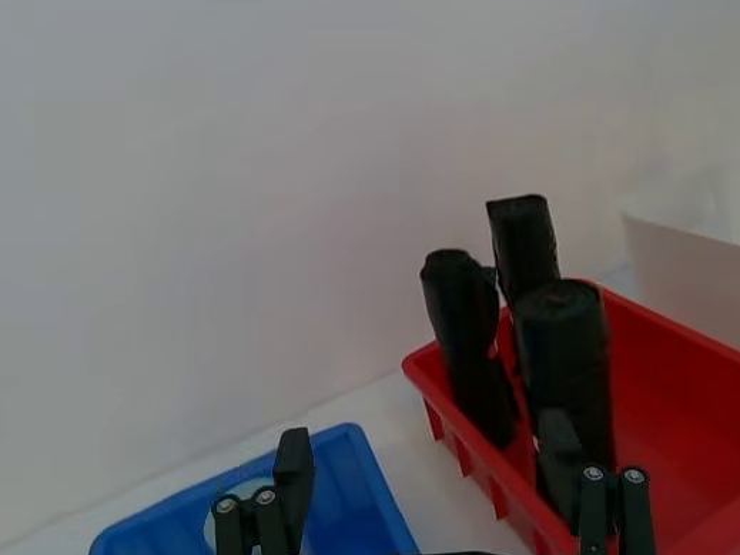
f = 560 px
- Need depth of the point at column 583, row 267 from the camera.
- 589 mm, roughly.
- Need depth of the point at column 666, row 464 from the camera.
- 364 mm, roughly.
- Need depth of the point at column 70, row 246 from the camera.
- 412 mm, roughly.
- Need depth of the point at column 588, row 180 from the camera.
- 554 mm, roughly.
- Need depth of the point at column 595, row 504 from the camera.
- 145 mm, roughly.
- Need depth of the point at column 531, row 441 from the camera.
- 409 mm, roughly.
